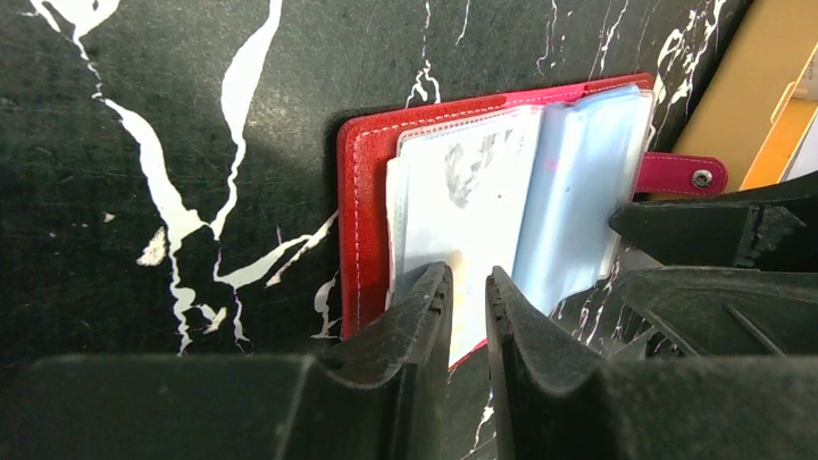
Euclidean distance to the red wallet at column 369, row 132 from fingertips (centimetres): 5
